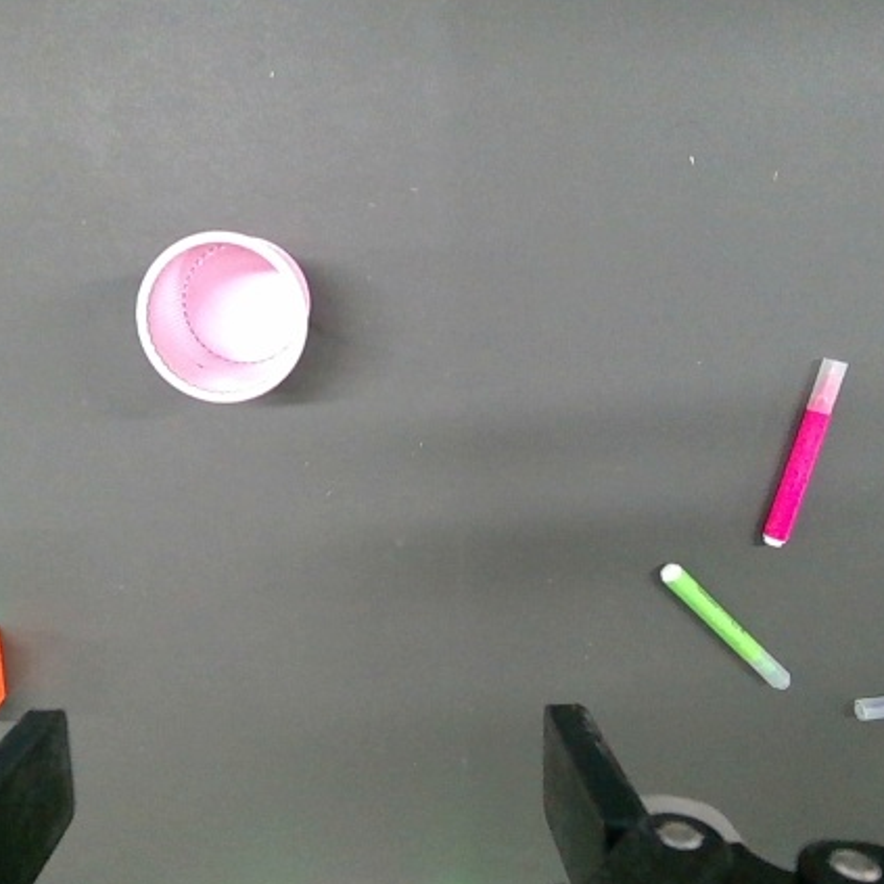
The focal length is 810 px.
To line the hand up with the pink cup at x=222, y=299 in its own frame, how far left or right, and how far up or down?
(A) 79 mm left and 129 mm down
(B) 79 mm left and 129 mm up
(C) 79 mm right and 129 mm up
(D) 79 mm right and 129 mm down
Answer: B
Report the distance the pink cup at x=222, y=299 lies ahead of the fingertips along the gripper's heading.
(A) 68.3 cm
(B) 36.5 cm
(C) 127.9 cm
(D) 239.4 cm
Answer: B
